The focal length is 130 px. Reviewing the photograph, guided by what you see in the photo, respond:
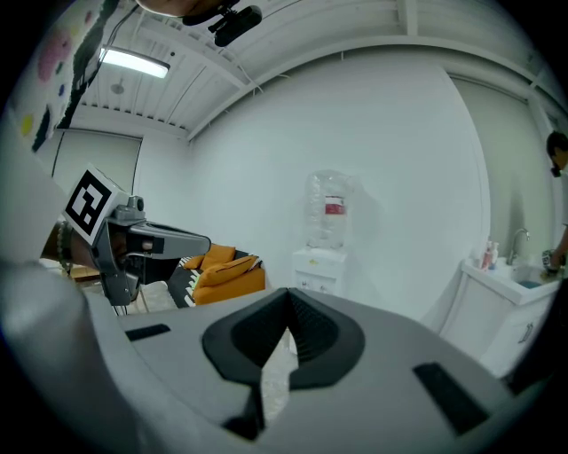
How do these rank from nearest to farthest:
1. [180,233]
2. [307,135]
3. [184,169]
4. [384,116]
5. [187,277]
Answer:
[180,233], [384,116], [307,135], [187,277], [184,169]

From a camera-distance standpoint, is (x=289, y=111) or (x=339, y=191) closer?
(x=339, y=191)

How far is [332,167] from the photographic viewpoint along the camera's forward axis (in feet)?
3.078

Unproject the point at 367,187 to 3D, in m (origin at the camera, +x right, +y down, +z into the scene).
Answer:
(0.535, -0.246, 0.812)

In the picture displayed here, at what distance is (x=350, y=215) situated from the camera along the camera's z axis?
879mm

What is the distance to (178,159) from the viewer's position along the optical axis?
219.7 centimetres

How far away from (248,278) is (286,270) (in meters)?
0.344

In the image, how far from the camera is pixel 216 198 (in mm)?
1745

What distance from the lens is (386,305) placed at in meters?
0.726

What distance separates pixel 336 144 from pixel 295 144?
370 millimetres

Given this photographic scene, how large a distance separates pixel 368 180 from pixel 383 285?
2.376ft

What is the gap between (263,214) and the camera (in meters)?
1.285

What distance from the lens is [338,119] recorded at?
889 mm

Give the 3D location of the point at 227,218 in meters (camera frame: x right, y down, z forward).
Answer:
(-0.763, -0.067, 1.598)

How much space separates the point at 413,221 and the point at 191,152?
3808 mm

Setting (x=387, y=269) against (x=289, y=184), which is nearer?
(x=387, y=269)

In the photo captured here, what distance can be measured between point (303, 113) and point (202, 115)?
2.251m

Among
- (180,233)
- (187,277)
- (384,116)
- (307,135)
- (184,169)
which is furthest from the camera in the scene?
(184,169)

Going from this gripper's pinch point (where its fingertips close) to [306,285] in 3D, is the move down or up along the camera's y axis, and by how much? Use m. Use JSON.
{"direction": "down", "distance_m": 0.313}

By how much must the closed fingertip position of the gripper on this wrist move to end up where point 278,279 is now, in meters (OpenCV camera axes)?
(-0.088, 0.470, 1.091)

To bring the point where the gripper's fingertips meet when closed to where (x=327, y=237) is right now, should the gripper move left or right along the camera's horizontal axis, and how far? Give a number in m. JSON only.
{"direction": "right", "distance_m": 0.229}

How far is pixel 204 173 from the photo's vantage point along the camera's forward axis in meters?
2.011

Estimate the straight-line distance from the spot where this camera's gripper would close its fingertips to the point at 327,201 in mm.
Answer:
660

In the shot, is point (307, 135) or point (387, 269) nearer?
point (387, 269)

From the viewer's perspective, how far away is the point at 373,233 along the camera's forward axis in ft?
2.618

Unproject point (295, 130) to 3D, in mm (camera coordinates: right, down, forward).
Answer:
(70, -864, 1097)

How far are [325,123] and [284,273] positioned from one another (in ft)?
4.424
